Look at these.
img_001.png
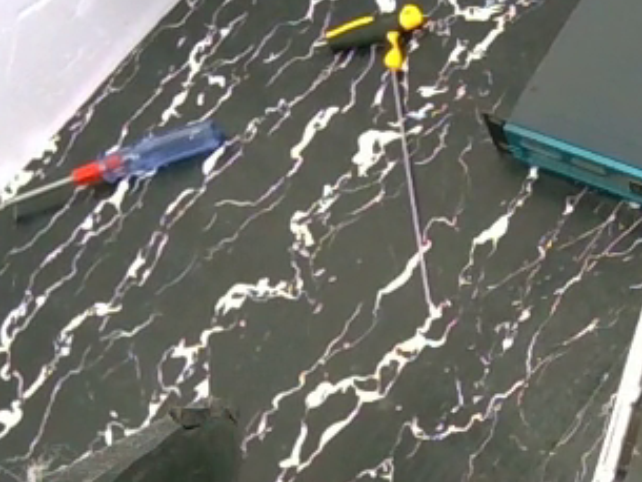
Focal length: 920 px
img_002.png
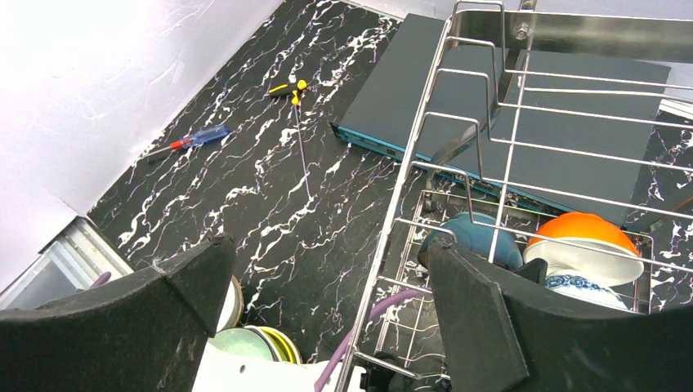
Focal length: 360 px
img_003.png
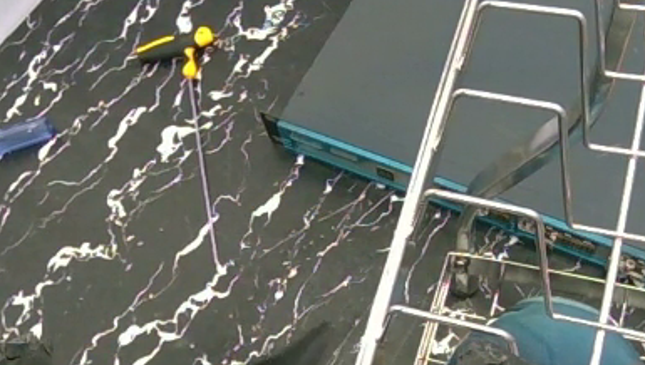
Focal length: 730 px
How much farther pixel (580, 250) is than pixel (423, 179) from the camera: 35.2 cm.
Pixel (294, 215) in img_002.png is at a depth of 61.2 cm.
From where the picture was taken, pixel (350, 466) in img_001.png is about 58.8 cm away.
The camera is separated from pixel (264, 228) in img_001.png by 70.4 cm.
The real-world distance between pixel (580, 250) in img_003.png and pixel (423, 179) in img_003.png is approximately 39.3 cm.
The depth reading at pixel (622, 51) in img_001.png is 60.3 cm.
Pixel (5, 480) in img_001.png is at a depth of 68.7 cm.
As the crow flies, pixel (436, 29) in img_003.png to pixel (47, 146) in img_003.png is 38.6 cm.
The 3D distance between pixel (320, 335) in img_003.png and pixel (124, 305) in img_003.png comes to 32.8 cm.
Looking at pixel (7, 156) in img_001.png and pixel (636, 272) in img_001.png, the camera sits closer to pixel (636, 272) in img_001.png.
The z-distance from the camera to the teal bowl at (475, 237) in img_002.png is 39.3 cm.
